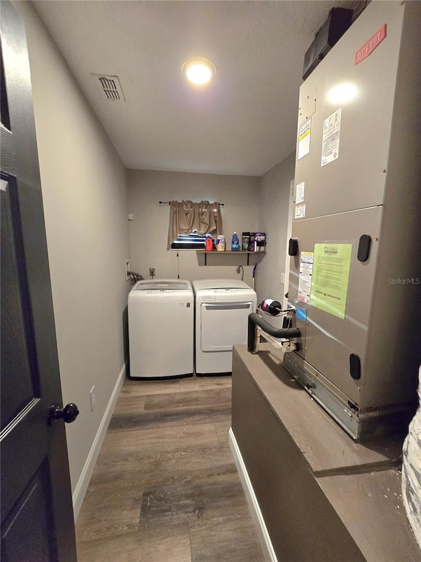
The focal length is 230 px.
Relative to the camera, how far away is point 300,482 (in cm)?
72

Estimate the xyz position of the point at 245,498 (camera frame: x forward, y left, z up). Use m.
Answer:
(1.31, -0.20, -1.26)

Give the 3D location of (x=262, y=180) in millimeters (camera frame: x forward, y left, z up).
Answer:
(3111, -721, 1383)

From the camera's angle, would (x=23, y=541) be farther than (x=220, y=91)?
No

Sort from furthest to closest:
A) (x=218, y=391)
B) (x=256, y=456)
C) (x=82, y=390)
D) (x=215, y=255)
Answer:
(x=215, y=255) > (x=218, y=391) > (x=82, y=390) > (x=256, y=456)

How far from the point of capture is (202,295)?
96.0 inches

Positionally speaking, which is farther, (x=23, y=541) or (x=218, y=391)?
(x=218, y=391)

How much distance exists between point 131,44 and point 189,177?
1999 millimetres

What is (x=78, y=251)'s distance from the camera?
4.36 ft

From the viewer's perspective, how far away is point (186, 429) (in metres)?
1.80

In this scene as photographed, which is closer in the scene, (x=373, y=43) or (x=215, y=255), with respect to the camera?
(x=373, y=43)

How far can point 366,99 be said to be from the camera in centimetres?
67

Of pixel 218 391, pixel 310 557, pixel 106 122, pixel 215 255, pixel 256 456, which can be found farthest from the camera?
pixel 215 255

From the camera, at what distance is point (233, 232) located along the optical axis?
327 cm

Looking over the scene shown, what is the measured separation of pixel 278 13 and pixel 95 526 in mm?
2552

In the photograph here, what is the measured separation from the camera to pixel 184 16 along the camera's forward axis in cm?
95

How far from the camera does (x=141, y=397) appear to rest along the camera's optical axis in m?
2.19

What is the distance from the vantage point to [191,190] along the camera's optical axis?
3.09m

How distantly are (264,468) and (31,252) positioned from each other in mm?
1263

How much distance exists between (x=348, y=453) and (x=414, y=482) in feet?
0.63

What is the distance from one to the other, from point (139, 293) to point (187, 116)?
1621 mm

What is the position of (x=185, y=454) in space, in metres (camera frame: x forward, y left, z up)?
(1.58, 0.18, -1.21)

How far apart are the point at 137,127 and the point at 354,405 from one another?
229cm
